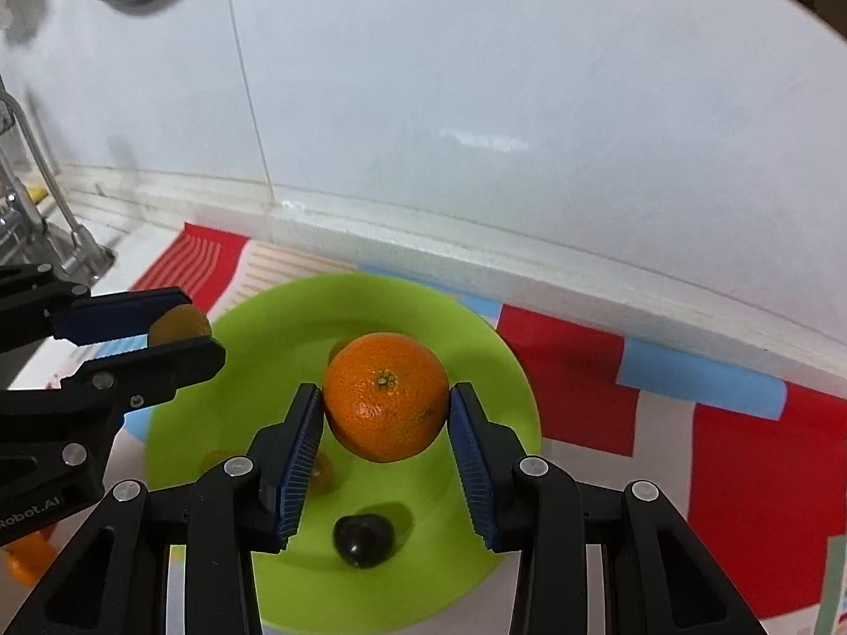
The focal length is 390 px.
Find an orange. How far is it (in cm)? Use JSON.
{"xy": [384, 385], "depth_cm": 10.3}
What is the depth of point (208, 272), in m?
0.30
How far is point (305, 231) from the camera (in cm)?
28.2
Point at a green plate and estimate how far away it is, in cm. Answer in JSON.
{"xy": [279, 337], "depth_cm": 24.2}
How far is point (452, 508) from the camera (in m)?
0.16
